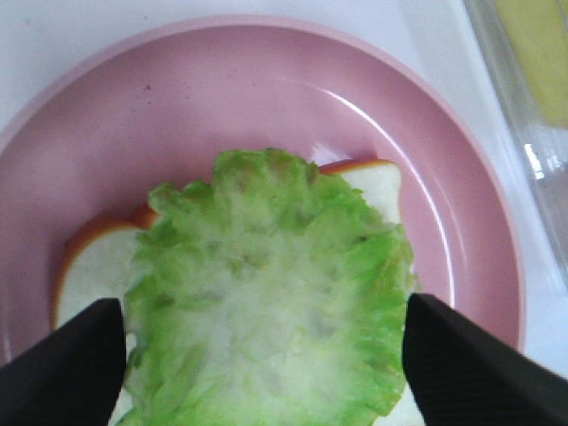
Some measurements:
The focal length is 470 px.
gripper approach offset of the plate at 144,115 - 6 cm
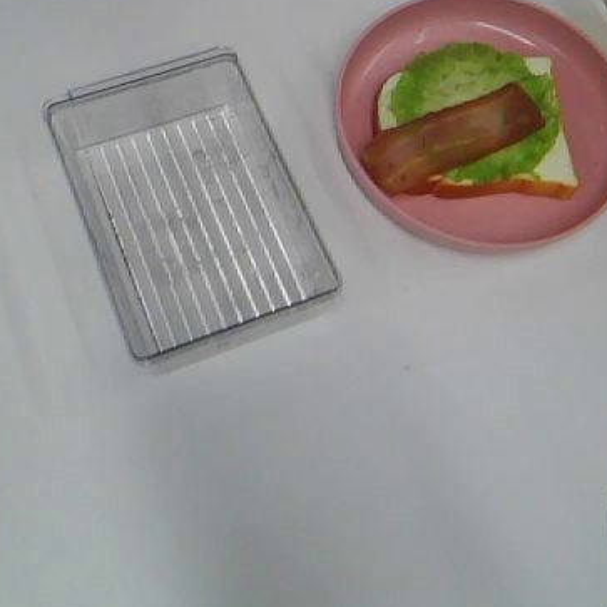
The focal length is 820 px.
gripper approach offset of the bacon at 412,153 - 44 cm
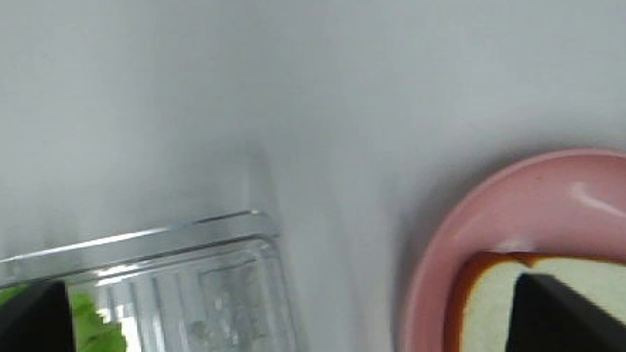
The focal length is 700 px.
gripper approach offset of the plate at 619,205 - 23 cm
